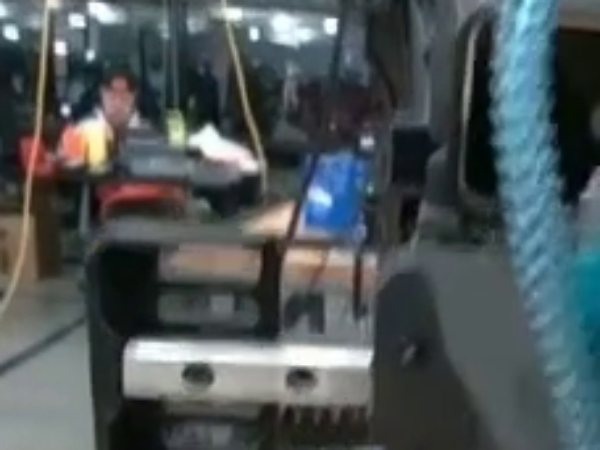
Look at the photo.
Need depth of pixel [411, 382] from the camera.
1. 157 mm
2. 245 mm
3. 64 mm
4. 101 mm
1
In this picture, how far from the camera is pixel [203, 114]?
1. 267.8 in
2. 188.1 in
2
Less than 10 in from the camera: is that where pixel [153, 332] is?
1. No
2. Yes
2
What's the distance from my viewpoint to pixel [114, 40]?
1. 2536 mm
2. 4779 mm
2
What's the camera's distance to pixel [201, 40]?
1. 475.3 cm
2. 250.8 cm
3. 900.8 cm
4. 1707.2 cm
1
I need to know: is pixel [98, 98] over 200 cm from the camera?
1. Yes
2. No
1
